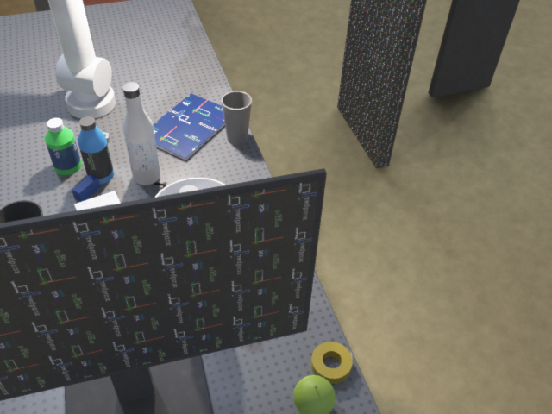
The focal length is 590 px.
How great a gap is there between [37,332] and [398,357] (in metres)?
1.51

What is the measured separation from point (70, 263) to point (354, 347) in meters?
1.52

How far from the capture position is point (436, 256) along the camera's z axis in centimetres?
230.8

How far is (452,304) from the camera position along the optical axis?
7.067 feet

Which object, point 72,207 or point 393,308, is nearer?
point 72,207

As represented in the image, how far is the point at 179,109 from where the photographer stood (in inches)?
56.37

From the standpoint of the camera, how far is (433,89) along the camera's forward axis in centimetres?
298.9

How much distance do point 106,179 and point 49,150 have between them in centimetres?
13.0

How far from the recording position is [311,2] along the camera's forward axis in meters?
3.68

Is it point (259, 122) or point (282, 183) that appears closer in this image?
point (282, 183)

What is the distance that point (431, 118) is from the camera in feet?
9.54

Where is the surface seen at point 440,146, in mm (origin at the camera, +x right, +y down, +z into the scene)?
(770, -285, 2765)

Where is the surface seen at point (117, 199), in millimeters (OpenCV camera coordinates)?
(-320, -15, 1194)

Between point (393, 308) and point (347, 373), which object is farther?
point (393, 308)

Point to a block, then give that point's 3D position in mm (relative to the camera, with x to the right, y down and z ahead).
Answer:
[85, 188], at (-392, -38, 1215)

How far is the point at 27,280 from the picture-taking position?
64.9 cm

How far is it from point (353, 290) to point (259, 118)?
3.511ft

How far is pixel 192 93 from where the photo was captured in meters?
1.50
